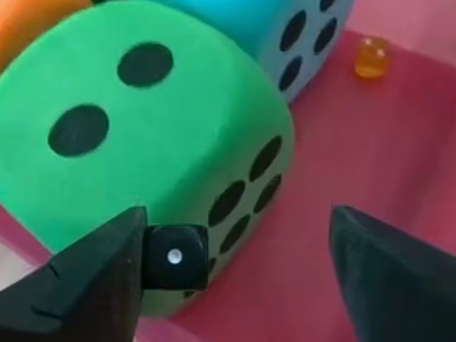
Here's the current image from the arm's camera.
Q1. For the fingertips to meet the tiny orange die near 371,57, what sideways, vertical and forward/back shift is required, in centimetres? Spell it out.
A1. right seven centimetres, then up two centimetres, then forward twelve centimetres

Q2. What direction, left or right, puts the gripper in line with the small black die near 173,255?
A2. left

